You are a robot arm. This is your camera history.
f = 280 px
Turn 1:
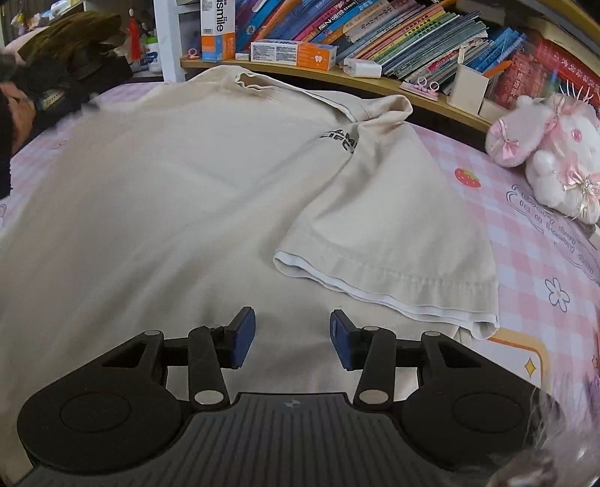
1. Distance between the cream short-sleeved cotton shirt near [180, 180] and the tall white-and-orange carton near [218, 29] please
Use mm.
Around 353 mm, point to point.
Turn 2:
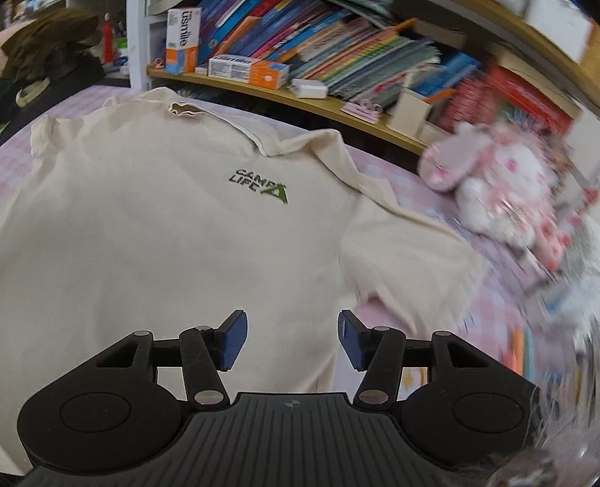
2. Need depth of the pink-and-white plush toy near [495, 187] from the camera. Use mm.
Roughly 311 mm from the viewpoint.
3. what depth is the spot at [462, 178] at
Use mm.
It's about 350 mm away.
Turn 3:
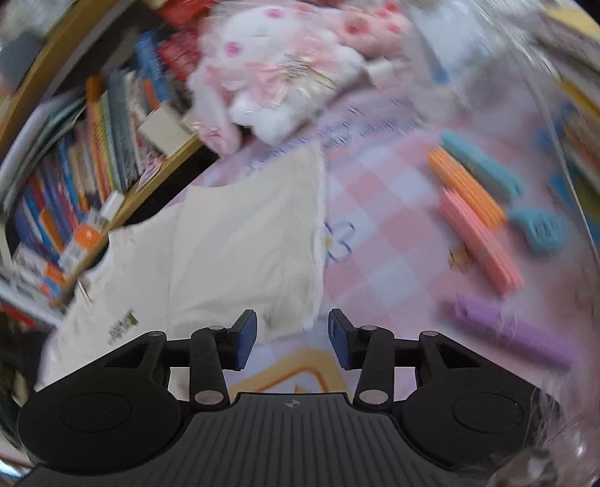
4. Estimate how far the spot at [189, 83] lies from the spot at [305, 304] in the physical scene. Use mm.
I get 321 mm.
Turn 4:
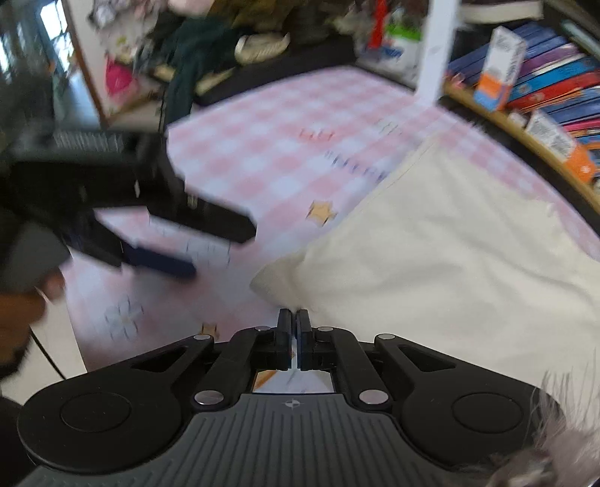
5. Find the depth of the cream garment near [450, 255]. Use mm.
About 210 mm from the camera.
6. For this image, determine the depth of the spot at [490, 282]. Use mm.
Looks like 193 mm.
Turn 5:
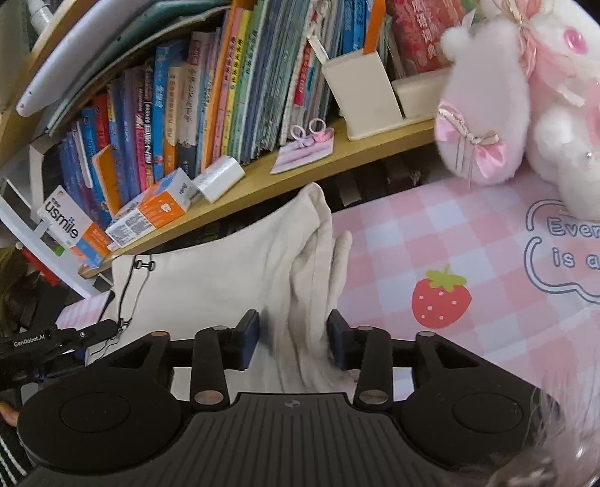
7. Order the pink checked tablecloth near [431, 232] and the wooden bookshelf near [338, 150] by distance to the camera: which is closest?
The pink checked tablecloth is nearer the lens.
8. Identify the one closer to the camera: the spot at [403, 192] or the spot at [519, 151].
Should be the spot at [519, 151].
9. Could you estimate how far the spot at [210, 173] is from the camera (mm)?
Its depth is about 288 mm.
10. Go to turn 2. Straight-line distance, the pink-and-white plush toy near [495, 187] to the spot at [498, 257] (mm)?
About 107 mm apart.
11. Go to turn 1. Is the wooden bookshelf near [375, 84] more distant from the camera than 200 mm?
Yes.
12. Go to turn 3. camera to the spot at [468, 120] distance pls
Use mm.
177 mm from the camera.
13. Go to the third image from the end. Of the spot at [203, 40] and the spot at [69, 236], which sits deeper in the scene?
the spot at [69, 236]
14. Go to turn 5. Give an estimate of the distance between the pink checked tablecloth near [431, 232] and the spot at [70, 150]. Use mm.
Estimated: 482 mm.
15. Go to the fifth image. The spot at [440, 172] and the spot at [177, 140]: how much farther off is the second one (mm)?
The spot at [177, 140] is farther by 95 mm.
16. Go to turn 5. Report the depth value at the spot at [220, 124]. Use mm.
289 mm or so.
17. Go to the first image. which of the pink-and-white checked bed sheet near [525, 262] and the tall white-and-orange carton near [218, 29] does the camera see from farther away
The tall white-and-orange carton is more distant.
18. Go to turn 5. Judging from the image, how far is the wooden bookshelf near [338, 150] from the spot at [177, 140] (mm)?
Best guess: 203 mm.
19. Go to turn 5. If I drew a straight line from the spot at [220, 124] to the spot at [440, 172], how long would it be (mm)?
I'd say 236 mm.
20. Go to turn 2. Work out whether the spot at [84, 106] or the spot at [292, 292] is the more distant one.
The spot at [84, 106] is deeper.
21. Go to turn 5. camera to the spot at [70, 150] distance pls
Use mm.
Roughly 315 mm from the viewpoint.
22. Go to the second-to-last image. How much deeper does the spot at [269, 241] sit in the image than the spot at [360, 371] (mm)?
Roughly 152 mm.
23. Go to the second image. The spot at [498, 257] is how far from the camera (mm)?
340 mm or so.
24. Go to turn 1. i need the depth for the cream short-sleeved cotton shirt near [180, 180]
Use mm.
Its depth is about 251 mm.
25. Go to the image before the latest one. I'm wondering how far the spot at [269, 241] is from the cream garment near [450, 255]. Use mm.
Somewhere around 153 mm.
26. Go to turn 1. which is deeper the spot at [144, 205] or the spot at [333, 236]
The spot at [144, 205] is deeper.
